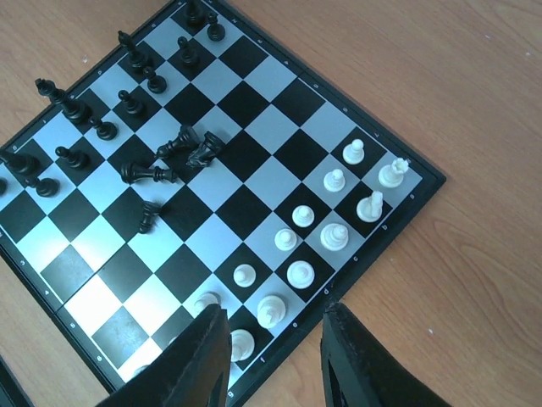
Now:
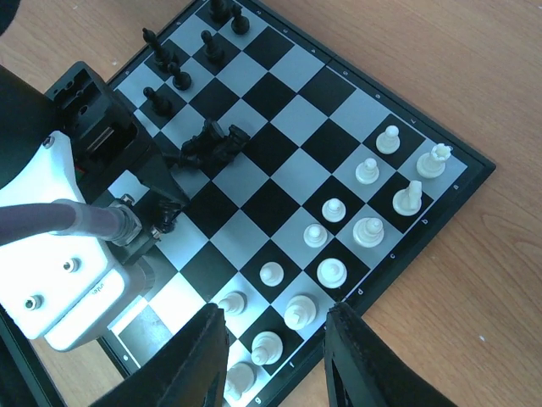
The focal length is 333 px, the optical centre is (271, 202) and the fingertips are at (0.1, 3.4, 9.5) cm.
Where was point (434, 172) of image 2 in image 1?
[394, 183]
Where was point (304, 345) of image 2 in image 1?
[274, 342]
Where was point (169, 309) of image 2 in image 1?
[144, 310]
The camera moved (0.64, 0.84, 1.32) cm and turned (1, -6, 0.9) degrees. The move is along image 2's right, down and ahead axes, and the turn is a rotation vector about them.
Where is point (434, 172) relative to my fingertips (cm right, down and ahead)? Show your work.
In image 1: (394, 183)
Lens distortion: small
Without the rotation = (394, 183) rotated by (-1, 6, -0.9) degrees = (435, 186)
Shift in y = 186 − 172 = 14 px
Pixels from centre = 186 − 202 = -16 px
Depth = (focal length × move down − pixels from centre × move ahead) / shift = (333 × 0.84 − (-16) × 1.32) / 14 = (279.72 − (-21.12)) / 14 = 300.84 / 14 = 21.5 cm
Right of the camera = (x − centre x) × depth / focal length = (434 − 271) × 21.5 / 333 = 10.5 cm
Down from the camera = (y − centre y) × depth / focal length = (172 − 202) × 21.5 / 333 = -1.9 cm
Offset = (right, down, depth) − fingertips = (10.5, -1.9, 21.5) − (0.1, 3.4, 9.5) = (10.4, -5.3, 12.0) cm
Between the fingers? no
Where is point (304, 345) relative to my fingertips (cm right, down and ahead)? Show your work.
In image 1: (274, 342)
Lens distortion: small
Without the rotation = (274, 342) rotated by (-1, 6, -0.9) degrees = (311, 350)
Shift in x = 311 − 304 = 7 px, too small to triangulate
Depth ≈ 21.4 cm
Right of the camera = (x − centre x) × depth / focal length = (304 − 271) × 21.4 / 333 = 2.1 cm
Down from the camera = (y − centre y) × depth / focal length = (345 − 202) × 21.4 / 333 = 9.2 cm
Offset = (right, down, depth) − fingertips = (2.1, 9.2, 21.4) − (0.1, 3.4, 9.5) = (2.0, 5.8, 11.9) cm
Between the fingers? no
